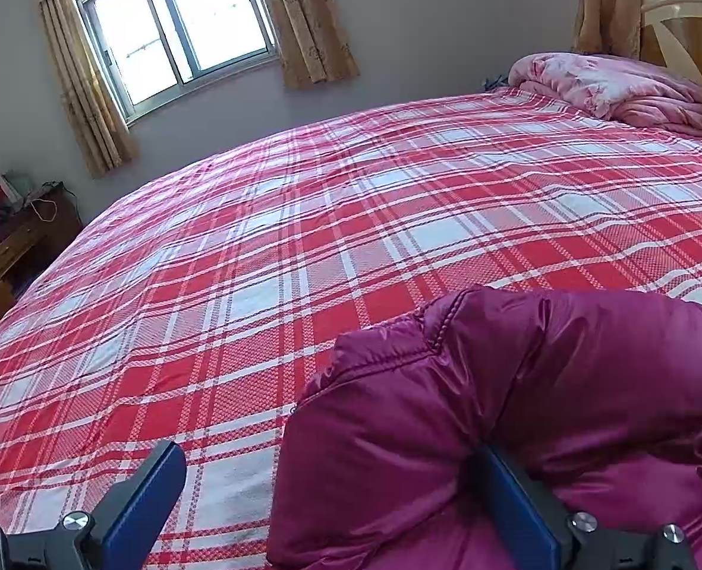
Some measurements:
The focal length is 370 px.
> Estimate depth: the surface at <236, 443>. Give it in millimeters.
180 mm
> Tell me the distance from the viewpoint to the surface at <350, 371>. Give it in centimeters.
9.9 cm
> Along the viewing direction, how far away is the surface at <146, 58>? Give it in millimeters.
1585 mm
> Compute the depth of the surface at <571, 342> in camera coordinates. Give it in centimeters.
9.2 cm
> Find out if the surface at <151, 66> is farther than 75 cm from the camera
yes
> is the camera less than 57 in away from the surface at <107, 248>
yes
